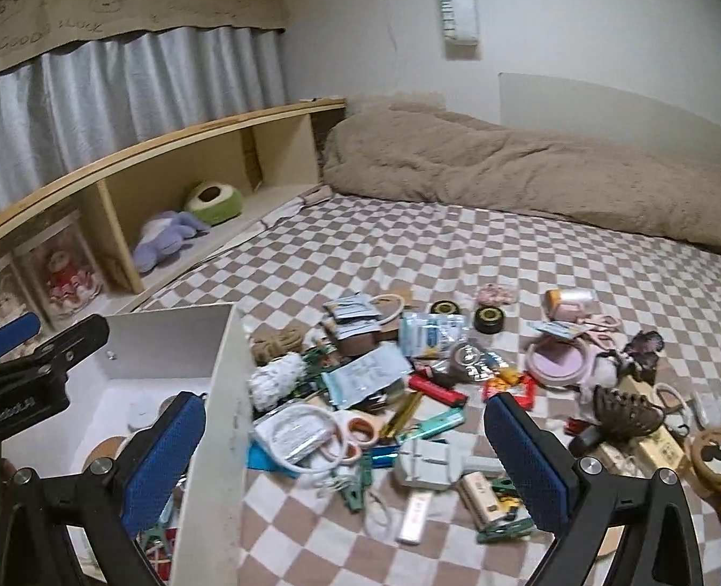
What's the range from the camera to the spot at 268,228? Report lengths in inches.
It's 32.2 in away.
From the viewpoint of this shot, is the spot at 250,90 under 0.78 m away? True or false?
false
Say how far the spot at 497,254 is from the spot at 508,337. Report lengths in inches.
I get 10.1 in.
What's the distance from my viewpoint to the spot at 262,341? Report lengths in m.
Roughly 0.449 m.
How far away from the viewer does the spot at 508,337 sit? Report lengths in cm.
It's 44.5 cm away.
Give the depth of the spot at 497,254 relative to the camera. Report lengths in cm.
It's 64.4 cm away.
